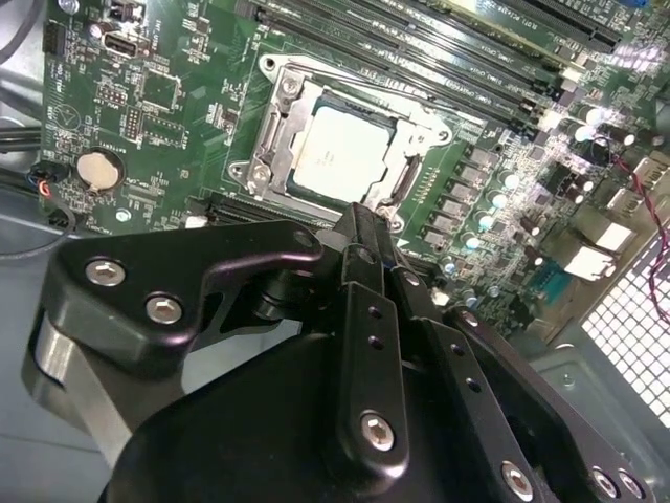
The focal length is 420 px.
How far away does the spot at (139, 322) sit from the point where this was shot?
2.6 inches
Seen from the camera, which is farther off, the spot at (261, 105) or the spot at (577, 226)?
the spot at (577, 226)
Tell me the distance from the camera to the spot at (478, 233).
9.8 inches
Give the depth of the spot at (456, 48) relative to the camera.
7.7 inches
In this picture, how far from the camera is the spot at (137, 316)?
2.6 inches
